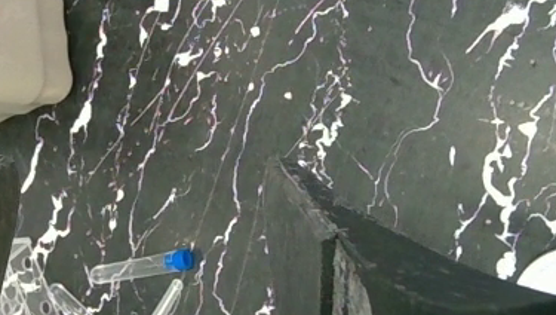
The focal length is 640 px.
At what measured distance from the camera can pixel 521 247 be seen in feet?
1.160

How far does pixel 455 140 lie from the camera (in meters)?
0.367

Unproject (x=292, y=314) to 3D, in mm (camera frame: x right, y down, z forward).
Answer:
(2, 28, 121)

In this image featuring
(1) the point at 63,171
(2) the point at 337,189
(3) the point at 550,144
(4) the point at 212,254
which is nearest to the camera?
(3) the point at 550,144

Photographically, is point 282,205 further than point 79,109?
No

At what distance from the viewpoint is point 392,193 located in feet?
1.249

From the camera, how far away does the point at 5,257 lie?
135 mm

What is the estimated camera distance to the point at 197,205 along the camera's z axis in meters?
0.432

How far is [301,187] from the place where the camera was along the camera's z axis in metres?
0.120

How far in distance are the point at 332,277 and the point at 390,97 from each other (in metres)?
0.298

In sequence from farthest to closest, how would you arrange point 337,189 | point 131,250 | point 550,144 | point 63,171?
1. point 63,171
2. point 131,250
3. point 337,189
4. point 550,144

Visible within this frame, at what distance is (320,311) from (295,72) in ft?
1.032

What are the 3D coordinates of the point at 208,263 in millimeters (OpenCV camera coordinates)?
(-47, 69, 428)

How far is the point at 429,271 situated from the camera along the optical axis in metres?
0.085

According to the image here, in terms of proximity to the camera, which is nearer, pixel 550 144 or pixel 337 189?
pixel 550 144

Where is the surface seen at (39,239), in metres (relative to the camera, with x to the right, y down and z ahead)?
(-0.188, 0.066, 0.492)

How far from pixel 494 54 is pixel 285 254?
0.269 metres

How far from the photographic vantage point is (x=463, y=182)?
365 mm

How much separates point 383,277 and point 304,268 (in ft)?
0.095

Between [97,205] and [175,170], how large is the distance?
7.5 centimetres

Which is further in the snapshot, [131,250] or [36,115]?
[36,115]

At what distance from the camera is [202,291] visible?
16.89 inches

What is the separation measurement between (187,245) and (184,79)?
113mm
